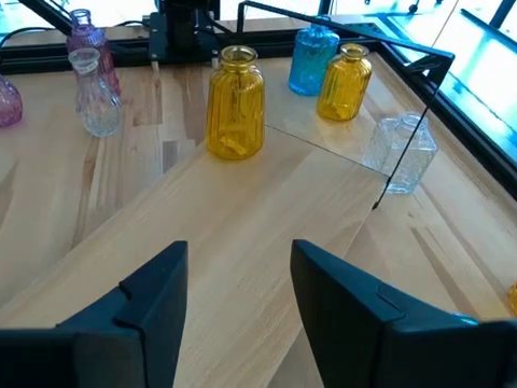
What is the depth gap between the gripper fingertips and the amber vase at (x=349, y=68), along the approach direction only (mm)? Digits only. 399
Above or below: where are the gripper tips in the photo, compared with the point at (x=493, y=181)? below
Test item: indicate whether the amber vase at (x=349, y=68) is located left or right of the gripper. right
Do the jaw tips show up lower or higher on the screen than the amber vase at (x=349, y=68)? lower
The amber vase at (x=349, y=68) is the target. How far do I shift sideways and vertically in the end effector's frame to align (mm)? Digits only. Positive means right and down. [175, -50]
